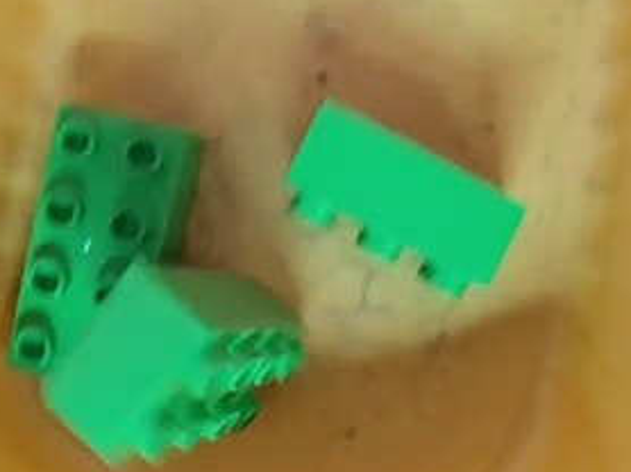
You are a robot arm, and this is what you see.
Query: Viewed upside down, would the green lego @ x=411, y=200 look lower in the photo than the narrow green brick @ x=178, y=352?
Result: Yes
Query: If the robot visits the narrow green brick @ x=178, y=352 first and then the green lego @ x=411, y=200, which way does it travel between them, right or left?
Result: Right
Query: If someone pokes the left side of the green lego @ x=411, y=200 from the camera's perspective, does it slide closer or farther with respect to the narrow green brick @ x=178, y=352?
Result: Farther
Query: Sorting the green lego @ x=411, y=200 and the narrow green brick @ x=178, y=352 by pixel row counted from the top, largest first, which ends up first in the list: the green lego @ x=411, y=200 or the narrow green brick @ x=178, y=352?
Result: The narrow green brick
